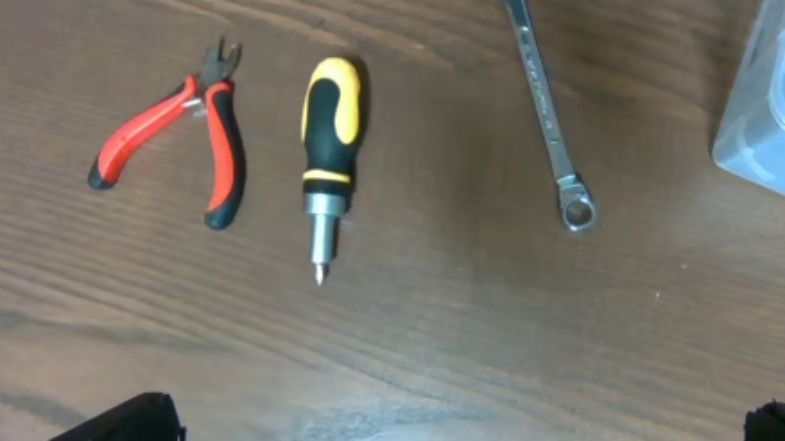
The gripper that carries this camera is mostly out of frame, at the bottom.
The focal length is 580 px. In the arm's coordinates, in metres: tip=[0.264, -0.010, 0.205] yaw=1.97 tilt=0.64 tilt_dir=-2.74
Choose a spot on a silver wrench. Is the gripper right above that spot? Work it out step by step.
Silver wrench: pixel (577, 207)
Going straight down, the gripper lands at: (460, 365)
Gap right in the picture ≈ 0.062 m
Gap up in the picture ≈ 0.086 m
Picture right, in the arm's axes = (cos(yaw), sin(yaw)) = (cos(1.97), sin(1.97)) = (-0.389, 0.921)
Picture up, in the arm's axes = (-sin(yaw), cos(yaw)) = (-0.921, -0.389)
Move = gap right × picture right + gap up × picture up = 0.062 × (-0.389, 0.921) + 0.086 × (-0.921, -0.389) = (-0.103, 0.024) m
Target = tip + move = (0.264, -0.010) + (-0.103, 0.024) = (0.161, 0.014) m
Distance to move = √((-0.103)² + 0.024²) = 0.106 m
Lined up (within 0.02 m)? 0.106 ≥ 0.02, so no
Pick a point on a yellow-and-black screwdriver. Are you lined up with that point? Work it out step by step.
Yellow-and-black screwdriver: pixel (330, 113)
Going straight down, the gripper lands at: (460, 365)
Gap right in the picture ≈ -0.070 m
Gap up in the picture ≈ 0.128 m
Picture right, in the arm's axes = (cos(yaw), sin(yaw)) = (cos(1.97), sin(1.97)) = (-0.389, 0.921)
Picture up, in the arm's axes = (-sin(yaw), cos(yaw)) = (-0.921, -0.389)
Move = gap right × picture right + gap up × picture up = -0.070 × (-0.389, 0.921) + 0.128 × (-0.921, -0.389) = (-0.091, -0.114) m
Target = tip + move = (0.264, -0.010) + (-0.091, -0.114) = (0.173, -0.124) m
Distance to move = √((-0.091)² + (-0.114)²) = 0.146 m
Lined up (within 0.02 m)? 0.146 ≥ 0.02, so no
